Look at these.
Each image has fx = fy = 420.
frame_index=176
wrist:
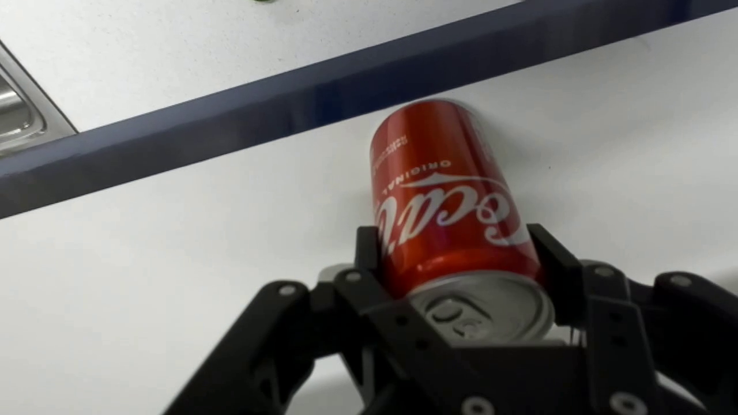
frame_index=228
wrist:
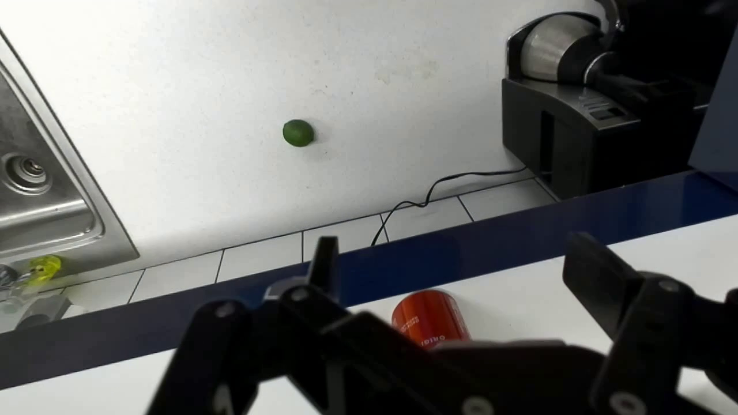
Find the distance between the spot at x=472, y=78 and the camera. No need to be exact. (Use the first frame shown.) 20 cm
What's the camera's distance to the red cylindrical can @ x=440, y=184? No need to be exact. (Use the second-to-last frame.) 15 cm
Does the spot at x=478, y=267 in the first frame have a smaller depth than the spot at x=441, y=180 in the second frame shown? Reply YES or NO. YES
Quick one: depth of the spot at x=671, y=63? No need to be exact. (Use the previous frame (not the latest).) 20 cm
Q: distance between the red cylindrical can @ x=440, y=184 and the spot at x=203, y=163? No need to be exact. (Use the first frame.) 11 cm
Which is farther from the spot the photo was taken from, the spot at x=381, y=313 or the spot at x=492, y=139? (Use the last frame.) the spot at x=492, y=139
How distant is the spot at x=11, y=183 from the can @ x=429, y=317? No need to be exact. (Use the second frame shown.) 104 cm
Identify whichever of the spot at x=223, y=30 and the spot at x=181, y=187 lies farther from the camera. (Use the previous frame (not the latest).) the spot at x=223, y=30
